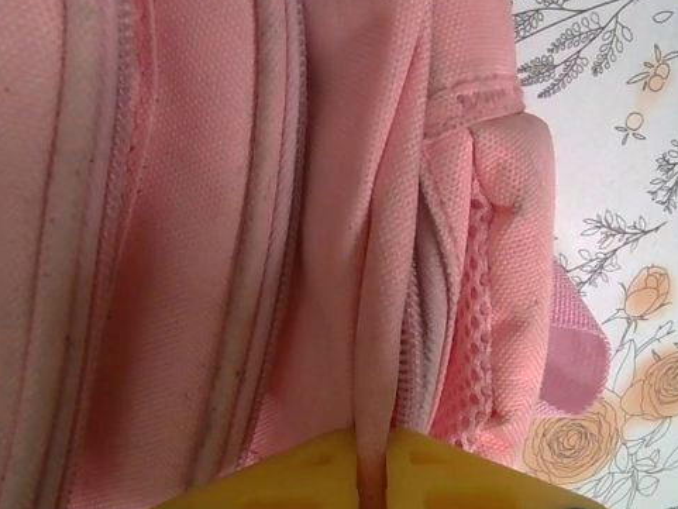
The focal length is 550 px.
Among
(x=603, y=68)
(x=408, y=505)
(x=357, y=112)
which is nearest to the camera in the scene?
(x=408, y=505)

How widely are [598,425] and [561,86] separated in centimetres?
11.8

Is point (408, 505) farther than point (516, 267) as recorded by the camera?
No

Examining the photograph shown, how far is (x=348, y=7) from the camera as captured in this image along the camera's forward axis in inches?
3.46

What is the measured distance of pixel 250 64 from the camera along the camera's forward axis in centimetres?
8.8

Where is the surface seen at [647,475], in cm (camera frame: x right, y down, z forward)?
(11.6, 8.3, 20.0)

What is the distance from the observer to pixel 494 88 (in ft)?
0.29

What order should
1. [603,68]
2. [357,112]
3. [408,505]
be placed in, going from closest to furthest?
1. [408,505]
2. [357,112]
3. [603,68]

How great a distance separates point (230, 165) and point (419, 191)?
0.101ft

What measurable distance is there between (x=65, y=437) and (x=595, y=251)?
155mm

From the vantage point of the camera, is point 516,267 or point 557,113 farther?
point 557,113

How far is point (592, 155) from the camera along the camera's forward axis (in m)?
0.16

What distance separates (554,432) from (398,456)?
132 millimetres

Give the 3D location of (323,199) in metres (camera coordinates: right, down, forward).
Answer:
(-0.002, -0.009, 0.092)

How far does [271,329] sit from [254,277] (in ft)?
0.04

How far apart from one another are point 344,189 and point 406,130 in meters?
0.01

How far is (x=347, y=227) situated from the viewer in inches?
3.45

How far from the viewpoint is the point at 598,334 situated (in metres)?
0.16

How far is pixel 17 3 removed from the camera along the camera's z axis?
7.0 centimetres

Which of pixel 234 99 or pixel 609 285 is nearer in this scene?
pixel 234 99

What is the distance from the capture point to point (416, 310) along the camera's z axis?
0.09 m

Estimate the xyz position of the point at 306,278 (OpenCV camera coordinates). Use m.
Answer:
(-0.006, 0.004, 0.100)

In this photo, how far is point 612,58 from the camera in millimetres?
158
